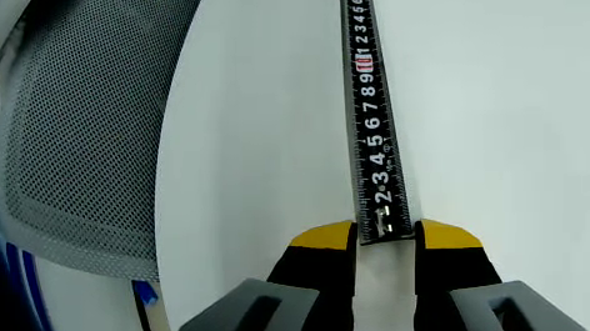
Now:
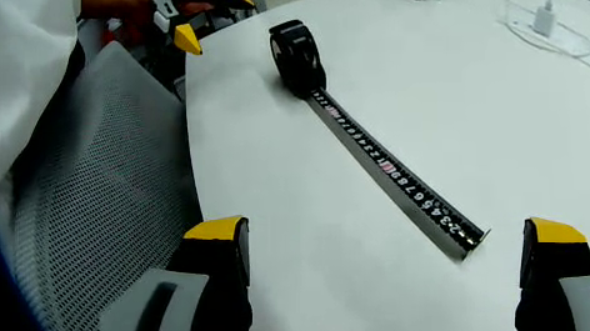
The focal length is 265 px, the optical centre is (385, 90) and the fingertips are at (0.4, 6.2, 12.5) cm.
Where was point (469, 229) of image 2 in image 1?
[400, 210]
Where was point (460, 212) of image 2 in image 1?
[403, 179]
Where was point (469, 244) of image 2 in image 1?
[387, 228]
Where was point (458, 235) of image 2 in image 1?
[381, 208]
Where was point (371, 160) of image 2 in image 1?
[350, 45]
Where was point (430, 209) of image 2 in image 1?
[374, 150]
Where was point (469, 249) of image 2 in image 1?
[384, 234]
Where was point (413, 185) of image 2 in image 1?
[376, 103]
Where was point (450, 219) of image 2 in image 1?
[387, 180]
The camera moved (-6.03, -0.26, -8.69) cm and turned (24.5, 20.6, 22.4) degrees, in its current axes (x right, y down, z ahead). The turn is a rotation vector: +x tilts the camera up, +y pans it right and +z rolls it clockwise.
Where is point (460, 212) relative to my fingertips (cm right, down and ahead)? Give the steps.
In image 1: (403, 179)
Lens distortion: too large to triangulate
Estimated depth ≈ 18.0 cm
Right of the camera ≈ 5.7 cm
Down from the camera ≈ 9.3 cm
Offset = (right, down, depth) - fingertips = (5.7, 9.3, 18.0) - (0.4, 6.2, 12.5) = (5.3, 3.1, 5.5) cm
Is that point where the fingertips would close? no
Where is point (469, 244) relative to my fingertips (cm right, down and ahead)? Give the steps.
In image 1: (387, 228)
Lens distortion: large, but it mostly cancels out here
Corrected for the turn = (387, 228) rotated by (-24.5, -20.6, -22.4) degrees = (378, 438)
Disparity in y = 438 - 244 = 194 px
Pixels from centre = 438 - 90 = 348 px
Depth = (focal length * move down - pixels from centre * move ahead) / disparity = (265 * (-0.26) - 348 * (-8.69)) / 194 = (-68.9 - (-3024.12)) / 194 = 2955.22 / 194 = 15.2 cm
Right of the camera ≈ 5.7 cm
Down from the camera ≈ 10.4 cm
Offset = (right, down, depth) - fingertips = (5.7, 10.4, 15.2) - (0.4, 6.2, 12.5) = (5.3, 4.2, 2.7) cm
Is that point where the fingertips would close? no
